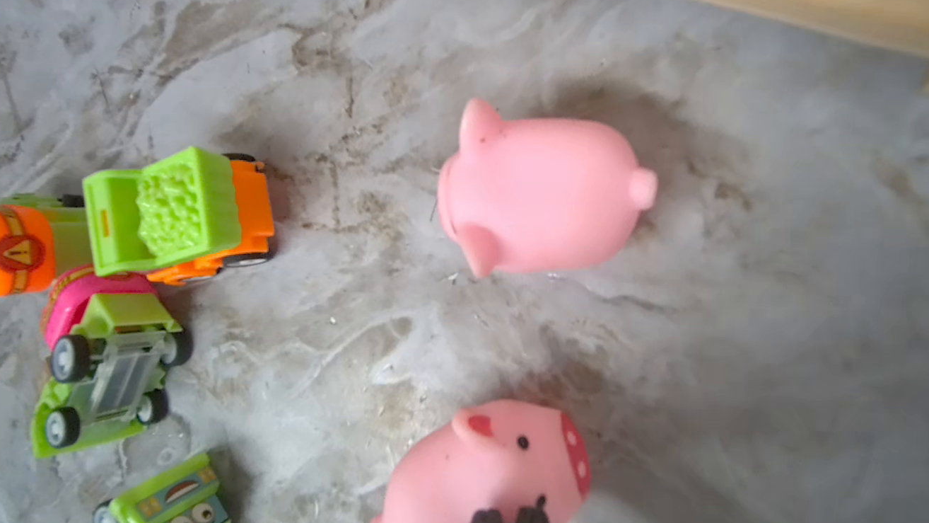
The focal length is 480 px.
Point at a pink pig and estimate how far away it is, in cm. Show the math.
Location: (547, 188)
Opposite edges: (439, 180), (637, 219)
Size in pixels = sqrt((637 - 439)^2 + (219 - 180)^2) = 202 px
Actual size: about 4.2 cm
Distance = focal length * actual size / size in pixels = 480 * 4.2 / 202 = 10.0 cm
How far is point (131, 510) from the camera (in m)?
0.130
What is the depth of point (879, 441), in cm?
9.6
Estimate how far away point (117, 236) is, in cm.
12.4
